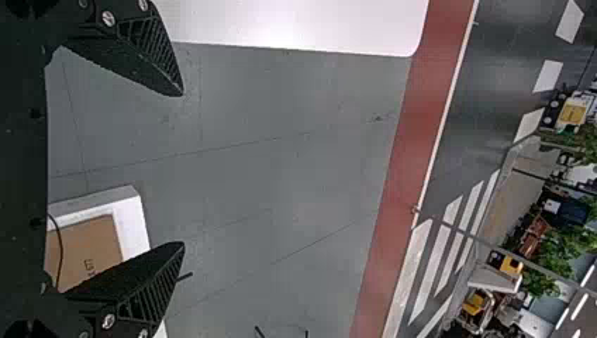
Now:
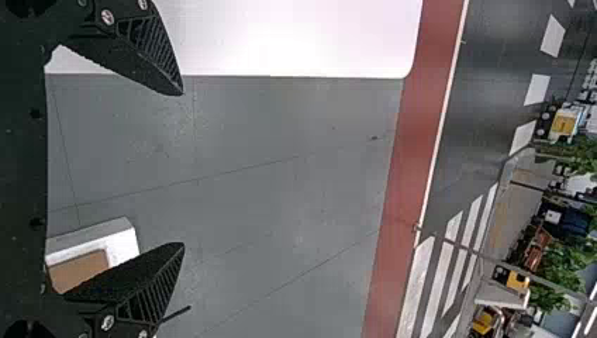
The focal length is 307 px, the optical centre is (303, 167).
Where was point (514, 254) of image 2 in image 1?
[510, 240]
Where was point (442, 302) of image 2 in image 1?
[436, 282]
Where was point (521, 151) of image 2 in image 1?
[526, 139]
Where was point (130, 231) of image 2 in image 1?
[136, 199]
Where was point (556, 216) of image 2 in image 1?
[556, 205]
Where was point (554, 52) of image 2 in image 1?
[569, 38]
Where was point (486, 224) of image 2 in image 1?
[485, 210]
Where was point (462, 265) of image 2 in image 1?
[458, 248]
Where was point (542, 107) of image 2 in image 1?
[552, 95]
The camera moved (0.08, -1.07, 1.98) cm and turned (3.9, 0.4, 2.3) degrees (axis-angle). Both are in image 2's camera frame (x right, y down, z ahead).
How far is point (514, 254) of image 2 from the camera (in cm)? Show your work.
In image 1: (510, 240)
Lens distortion: small
Corrected for the turn = (510, 240) rotated by (-3.9, -0.4, -2.3) degrees = (514, 254)
Shift in x = 514 - 514 = 0 px, too small to triangulate
Depth ~ 957.6 cm
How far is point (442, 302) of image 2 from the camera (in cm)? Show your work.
In image 1: (436, 282)
Lens distortion: small
Corrected for the turn = (436, 282) rotated by (-3.9, -0.4, -2.3) degrees = (442, 300)
Shift in y = 300 - 302 = -2 px, too small to triangulate
Depth ~ 507.9 cm
